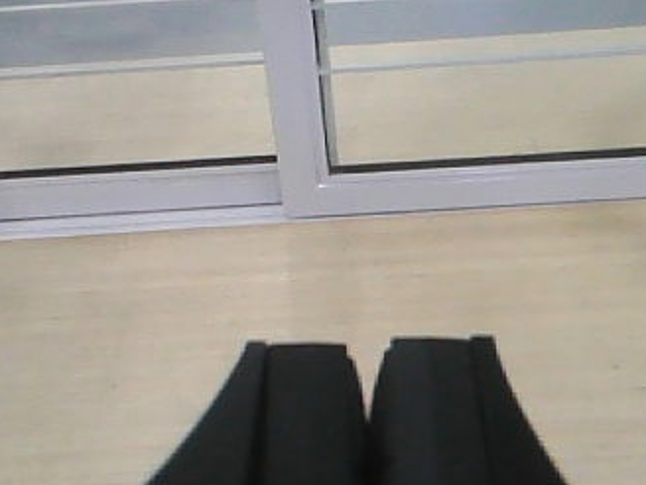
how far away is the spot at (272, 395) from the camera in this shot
111 millimeters
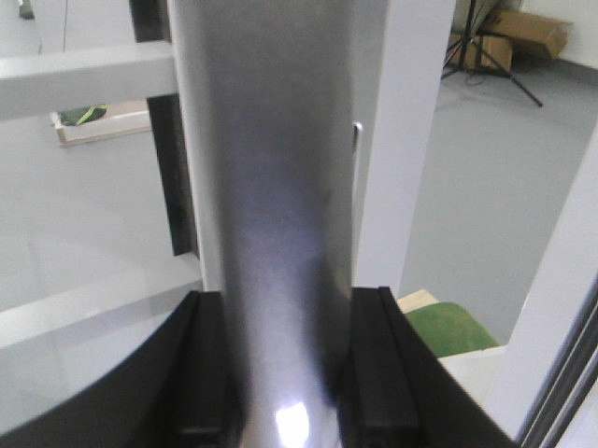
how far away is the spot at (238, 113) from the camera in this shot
76 millimeters
